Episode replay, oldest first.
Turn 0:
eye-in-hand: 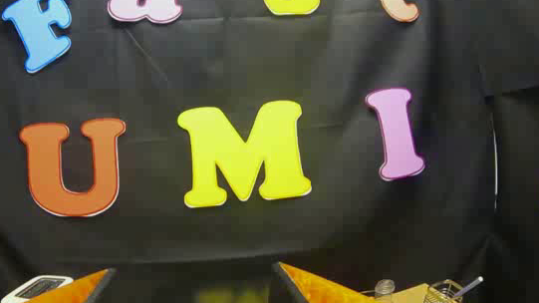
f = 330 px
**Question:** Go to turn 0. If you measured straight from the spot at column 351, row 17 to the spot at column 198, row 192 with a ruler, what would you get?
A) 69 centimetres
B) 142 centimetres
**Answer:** A

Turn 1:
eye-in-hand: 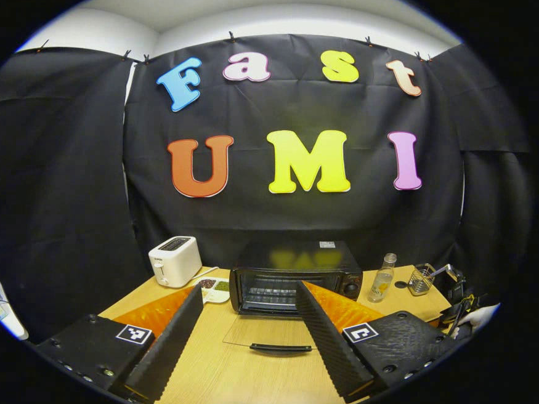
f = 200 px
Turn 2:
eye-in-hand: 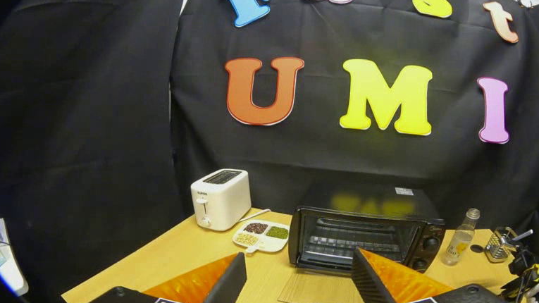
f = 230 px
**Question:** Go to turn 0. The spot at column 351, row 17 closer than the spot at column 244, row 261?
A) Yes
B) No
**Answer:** B

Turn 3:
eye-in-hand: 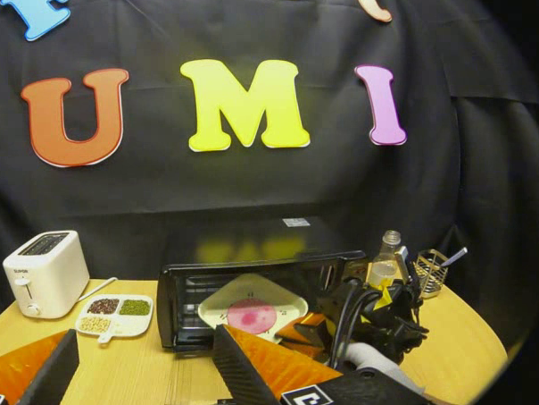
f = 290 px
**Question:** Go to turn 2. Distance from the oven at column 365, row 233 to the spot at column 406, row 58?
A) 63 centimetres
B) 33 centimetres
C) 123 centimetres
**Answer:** A

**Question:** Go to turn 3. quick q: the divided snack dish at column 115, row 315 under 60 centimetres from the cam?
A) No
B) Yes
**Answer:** B

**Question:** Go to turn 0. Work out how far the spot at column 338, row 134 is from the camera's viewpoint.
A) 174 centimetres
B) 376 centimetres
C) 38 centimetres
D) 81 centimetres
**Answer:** D

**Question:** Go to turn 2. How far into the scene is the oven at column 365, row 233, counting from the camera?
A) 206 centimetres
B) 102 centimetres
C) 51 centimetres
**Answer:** C

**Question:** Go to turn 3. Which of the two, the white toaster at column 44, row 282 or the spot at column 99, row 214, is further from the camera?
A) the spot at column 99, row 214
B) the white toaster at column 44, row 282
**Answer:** A

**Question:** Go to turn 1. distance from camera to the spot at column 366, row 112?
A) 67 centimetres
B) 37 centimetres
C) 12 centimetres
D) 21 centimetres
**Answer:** A

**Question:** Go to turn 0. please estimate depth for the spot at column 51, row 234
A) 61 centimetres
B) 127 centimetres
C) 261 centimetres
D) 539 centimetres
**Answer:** A

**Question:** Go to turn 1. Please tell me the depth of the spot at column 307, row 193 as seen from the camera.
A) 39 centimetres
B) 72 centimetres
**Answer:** B

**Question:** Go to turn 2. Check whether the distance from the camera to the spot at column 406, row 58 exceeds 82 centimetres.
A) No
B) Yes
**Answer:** A

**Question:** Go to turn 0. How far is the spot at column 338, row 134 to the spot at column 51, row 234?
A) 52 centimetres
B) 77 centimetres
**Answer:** B

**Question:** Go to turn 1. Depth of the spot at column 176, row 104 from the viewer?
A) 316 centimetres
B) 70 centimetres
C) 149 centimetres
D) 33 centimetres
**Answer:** B

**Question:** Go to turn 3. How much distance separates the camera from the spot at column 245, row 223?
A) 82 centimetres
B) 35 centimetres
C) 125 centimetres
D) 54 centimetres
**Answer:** D

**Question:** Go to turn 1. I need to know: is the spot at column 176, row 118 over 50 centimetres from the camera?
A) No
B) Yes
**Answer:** B

